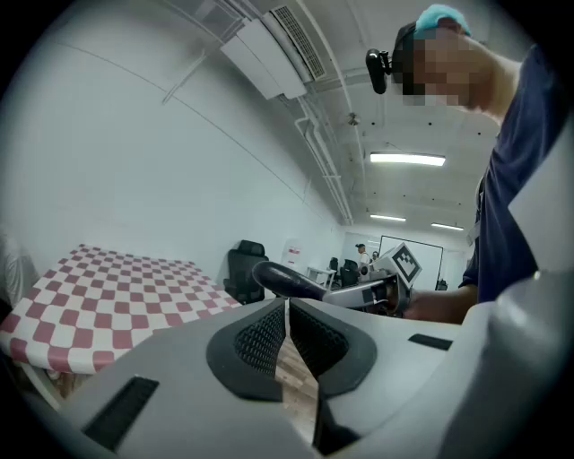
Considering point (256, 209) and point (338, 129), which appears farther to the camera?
point (338, 129)

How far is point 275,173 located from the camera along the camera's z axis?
190.5cm

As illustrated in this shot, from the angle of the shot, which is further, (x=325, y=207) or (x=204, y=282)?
(x=325, y=207)

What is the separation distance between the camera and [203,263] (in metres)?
1.231

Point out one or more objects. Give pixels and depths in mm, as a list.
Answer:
- eggplant [285,280]: 184 mm

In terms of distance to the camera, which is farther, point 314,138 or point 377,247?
point 377,247

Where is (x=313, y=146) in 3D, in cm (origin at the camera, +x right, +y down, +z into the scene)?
(40.7, -128.3, 187.3)

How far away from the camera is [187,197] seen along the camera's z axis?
40.68 inches

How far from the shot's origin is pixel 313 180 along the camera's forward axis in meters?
2.878

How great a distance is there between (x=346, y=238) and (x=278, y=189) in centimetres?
411.7

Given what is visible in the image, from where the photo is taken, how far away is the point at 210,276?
1306 millimetres

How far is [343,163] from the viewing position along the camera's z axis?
302.3 centimetres

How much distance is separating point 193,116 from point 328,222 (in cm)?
393.9

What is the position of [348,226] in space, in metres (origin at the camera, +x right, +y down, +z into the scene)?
(2.466, -0.133, 5.160)

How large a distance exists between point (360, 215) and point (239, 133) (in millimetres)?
5073

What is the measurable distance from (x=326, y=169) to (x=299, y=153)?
1.972 feet

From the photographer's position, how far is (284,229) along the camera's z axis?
2298 mm

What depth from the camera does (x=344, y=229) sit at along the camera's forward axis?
5.237 meters
